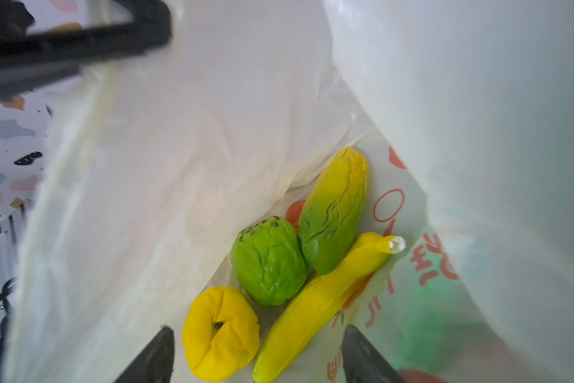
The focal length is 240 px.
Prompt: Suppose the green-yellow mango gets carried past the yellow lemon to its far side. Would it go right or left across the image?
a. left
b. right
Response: a

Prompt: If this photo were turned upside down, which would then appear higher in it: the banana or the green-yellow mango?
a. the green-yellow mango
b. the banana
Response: b

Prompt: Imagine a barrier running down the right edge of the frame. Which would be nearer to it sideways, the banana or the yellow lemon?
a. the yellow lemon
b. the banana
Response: b

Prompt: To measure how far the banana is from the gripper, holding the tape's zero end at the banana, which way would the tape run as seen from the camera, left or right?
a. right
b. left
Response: b

